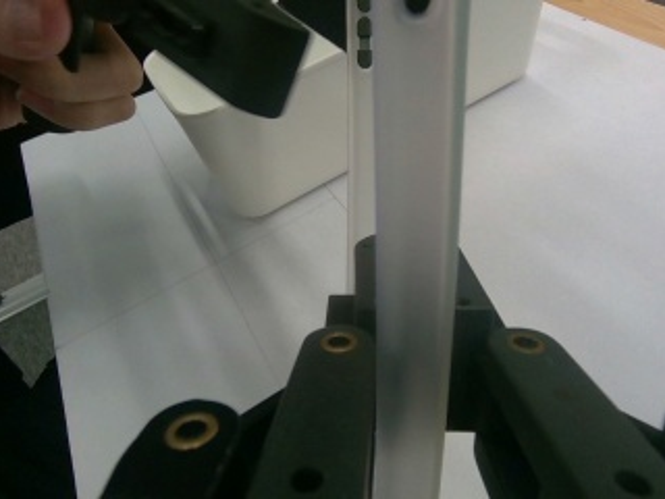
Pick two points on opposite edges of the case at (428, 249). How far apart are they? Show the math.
Real size ≈ 1.3 cm
Endpoints: (375, 249), (458, 249)
Size in pixels = 458 − 375 = 83 px
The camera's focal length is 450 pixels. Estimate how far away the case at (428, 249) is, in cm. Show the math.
Distance from the camera = focal length × real size ÷ size in pixels = 450 × 1.3 ÷ 83 = 7.0 cm
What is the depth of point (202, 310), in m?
0.275
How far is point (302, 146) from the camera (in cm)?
28.6
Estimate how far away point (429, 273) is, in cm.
7.0
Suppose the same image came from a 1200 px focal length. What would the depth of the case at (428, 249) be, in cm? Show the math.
Distance from the camera = focal length × real size ÷ size in pixels = 1200 × 1.3 ÷ 83 = 18.8 cm
